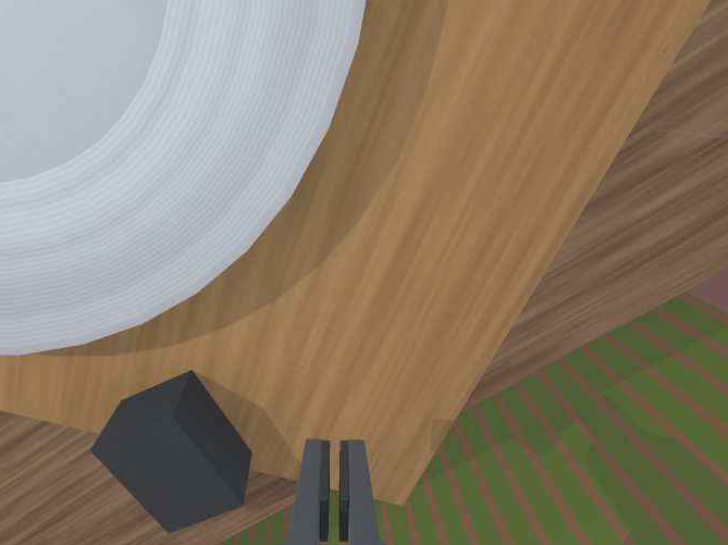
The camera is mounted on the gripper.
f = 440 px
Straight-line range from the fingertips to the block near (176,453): 6.5 centimeters.
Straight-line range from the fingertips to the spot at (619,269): 13.5 centimeters.
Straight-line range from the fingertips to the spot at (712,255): 16.9 centimeters.
